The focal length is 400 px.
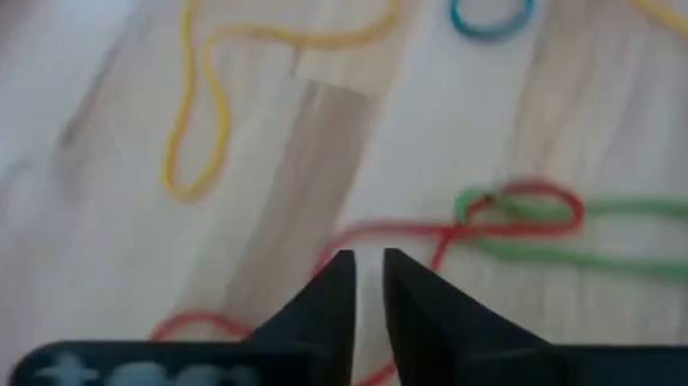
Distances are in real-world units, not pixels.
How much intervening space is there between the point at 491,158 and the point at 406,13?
0.067m

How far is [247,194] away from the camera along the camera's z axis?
14.4cm

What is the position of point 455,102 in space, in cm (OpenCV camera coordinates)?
(3.8, -3.1, 13.9)

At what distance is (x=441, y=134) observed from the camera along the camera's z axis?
0.136 m

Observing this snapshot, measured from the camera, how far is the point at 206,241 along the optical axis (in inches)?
5.59

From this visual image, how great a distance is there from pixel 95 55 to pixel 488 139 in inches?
6.96

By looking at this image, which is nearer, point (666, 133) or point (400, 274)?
point (400, 274)

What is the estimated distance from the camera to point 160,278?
14.1 centimetres

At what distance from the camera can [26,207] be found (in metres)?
0.164

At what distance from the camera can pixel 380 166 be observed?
0.450 feet

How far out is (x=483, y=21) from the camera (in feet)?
0.479

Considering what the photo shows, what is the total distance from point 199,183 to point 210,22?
0.244ft

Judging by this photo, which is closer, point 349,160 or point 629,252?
point 629,252

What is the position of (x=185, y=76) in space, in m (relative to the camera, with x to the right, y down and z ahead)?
(-0.067, -0.049, 0.168)

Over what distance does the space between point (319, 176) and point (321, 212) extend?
1.3 centimetres

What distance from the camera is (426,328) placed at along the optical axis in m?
0.070

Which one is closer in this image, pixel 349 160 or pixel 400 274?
pixel 400 274

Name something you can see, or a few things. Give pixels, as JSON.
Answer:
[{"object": "red band", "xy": [527, 230]}, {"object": "green band", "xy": [646, 206]}]
